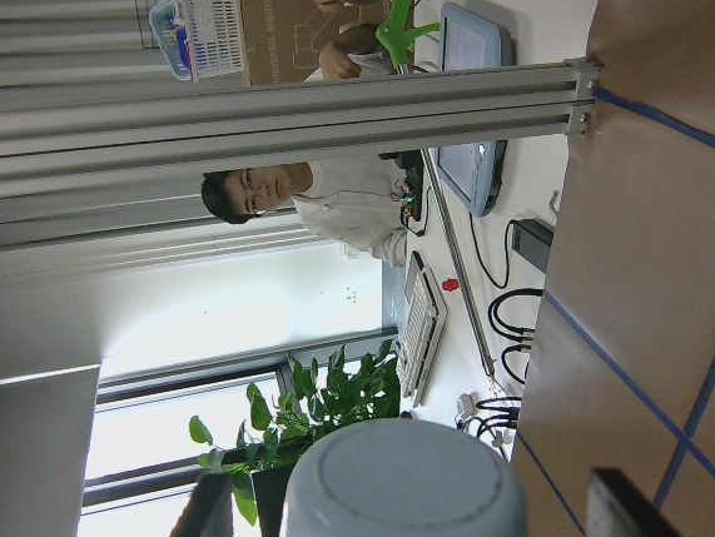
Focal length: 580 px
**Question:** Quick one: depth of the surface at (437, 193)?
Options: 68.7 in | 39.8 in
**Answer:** 39.8 in

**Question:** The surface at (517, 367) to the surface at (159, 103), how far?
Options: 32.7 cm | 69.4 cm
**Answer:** 69.4 cm

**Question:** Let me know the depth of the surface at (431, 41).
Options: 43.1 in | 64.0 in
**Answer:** 43.1 in

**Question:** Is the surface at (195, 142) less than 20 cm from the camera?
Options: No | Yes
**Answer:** No

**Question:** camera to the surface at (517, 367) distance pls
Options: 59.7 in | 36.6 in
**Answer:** 36.6 in

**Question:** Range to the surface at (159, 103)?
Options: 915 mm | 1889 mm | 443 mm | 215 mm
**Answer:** 443 mm

